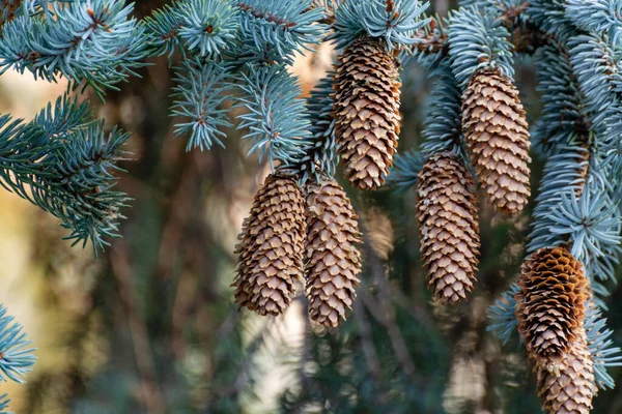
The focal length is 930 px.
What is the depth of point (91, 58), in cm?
48.6
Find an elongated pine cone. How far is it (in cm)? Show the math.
Pixel: (367, 111)
Edge pixels: (367, 37), (367, 188)
Span in pixels = 188 - 37 = 151 px
Physical span: about 8.4 cm
Distance from the camera = focal length * physical span / span in pixels = 930 * 8.4 / 151 = 51.7 cm
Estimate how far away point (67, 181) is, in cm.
55.2
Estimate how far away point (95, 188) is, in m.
0.563
